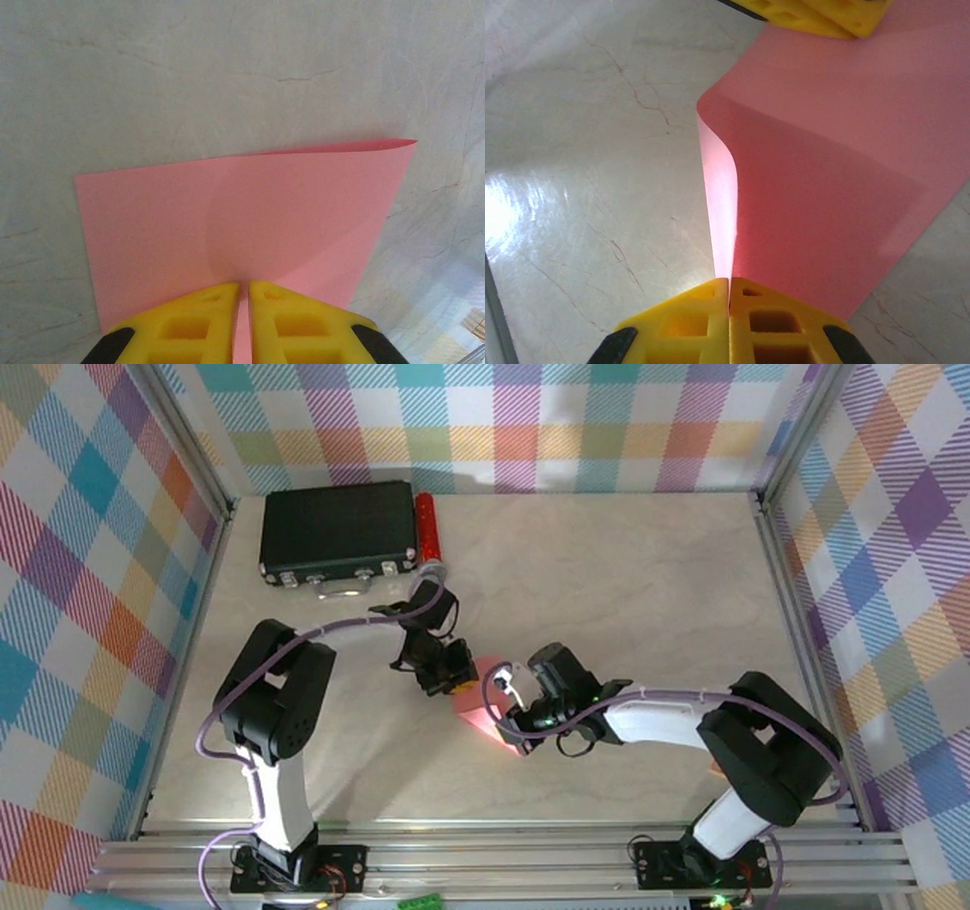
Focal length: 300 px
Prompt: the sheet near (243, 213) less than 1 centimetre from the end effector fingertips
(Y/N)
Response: N

